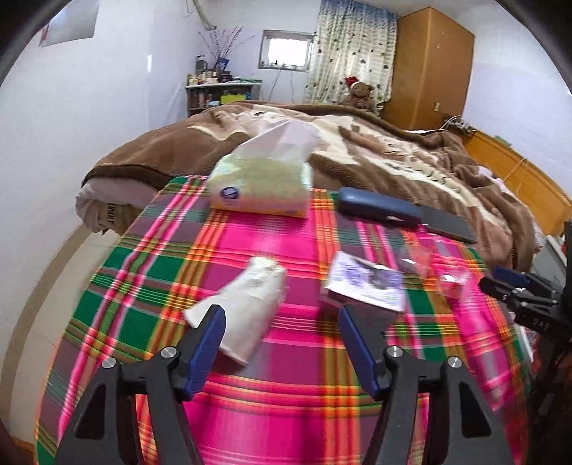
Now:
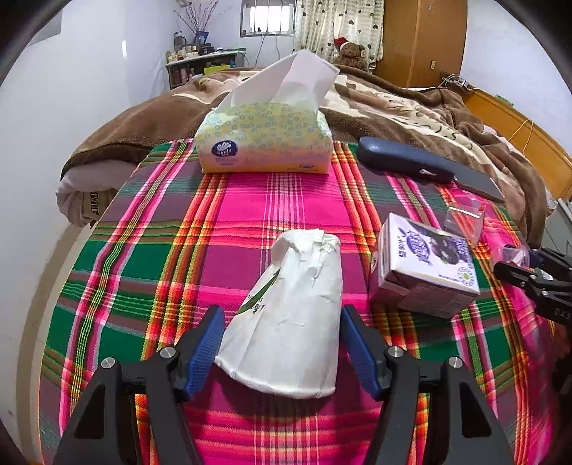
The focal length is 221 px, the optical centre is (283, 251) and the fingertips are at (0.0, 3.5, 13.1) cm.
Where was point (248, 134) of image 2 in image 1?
[248, 183]
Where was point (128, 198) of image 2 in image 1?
[150, 219]
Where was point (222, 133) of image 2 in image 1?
[229, 180]
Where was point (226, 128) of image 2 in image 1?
[232, 177]
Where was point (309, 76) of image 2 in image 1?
[298, 139]
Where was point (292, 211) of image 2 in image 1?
[275, 245]
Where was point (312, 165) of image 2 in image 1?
[294, 211]
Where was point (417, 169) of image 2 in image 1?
[384, 216]
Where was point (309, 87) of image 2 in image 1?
[298, 147]
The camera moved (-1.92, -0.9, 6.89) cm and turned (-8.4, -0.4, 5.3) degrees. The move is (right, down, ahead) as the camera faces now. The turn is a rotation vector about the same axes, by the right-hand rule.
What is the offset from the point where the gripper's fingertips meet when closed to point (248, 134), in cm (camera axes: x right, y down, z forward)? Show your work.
Match in image 1: (248, 183)
Lens distortion: too large to triangulate
Depth by eye ≈ 18.6 cm
Right of the camera ≈ -3.4 cm
Down from the camera ≈ -11.1 cm
Offset = (right, down, depth) − fingertips = (-3.4, -11.1, 18.6) − (0.0, 3.5, 13.1) = (-3.4, -14.6, 5.5) cm
Is that point where the fingertips would close? no
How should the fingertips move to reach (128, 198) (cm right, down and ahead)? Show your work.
Match in image 1: (150, 219)
Lens distortion: too large to triangulate
Depth by eye ≈ 19.3 cm
Right of the camera ≈ -17.0 cm
Down from the camera ≈ -5.8 cm
Offset = (right, down, depth) − fingertips = (-17.0, -5.8, 19.3) − (0.0, 3.5, 13.1) = (-17.0, -9.3, 6.2) cm
Is that point where the fingertips would close? no
